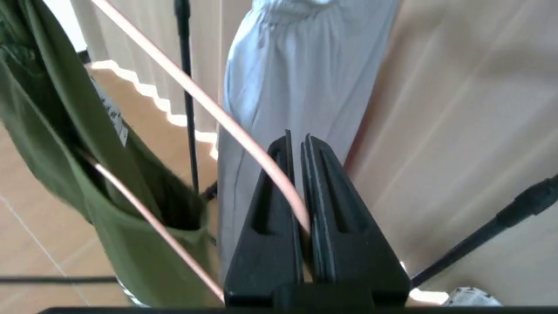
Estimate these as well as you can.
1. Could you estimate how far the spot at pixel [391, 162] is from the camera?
About 78.3 cm.
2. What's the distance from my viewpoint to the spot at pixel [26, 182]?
About 123.9 cm.
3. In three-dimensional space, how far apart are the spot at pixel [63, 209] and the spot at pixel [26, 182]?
About 24.6 cm.
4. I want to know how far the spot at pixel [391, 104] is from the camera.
About 66.1 cm.
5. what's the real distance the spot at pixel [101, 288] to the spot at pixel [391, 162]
About 105.9 cm.
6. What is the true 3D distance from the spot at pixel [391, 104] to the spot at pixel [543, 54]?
About 26.8 cm.
